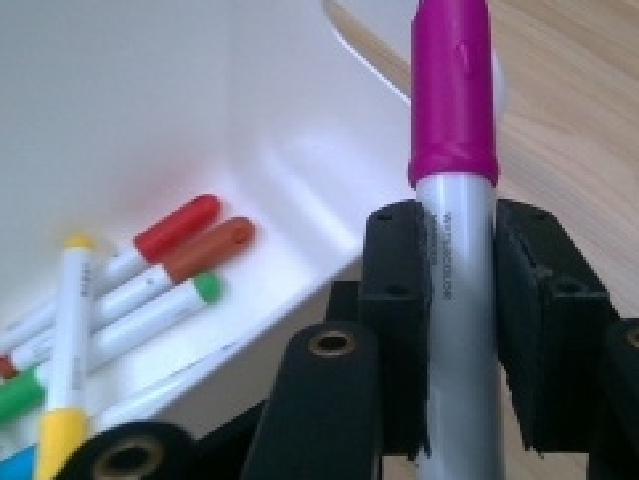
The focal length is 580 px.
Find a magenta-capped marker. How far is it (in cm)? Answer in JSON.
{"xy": [452, 94], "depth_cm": 11.0}
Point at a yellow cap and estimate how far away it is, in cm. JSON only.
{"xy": [62, 430], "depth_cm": 24.0}
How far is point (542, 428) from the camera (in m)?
0.077
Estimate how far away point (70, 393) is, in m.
0.252
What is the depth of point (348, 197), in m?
0.301
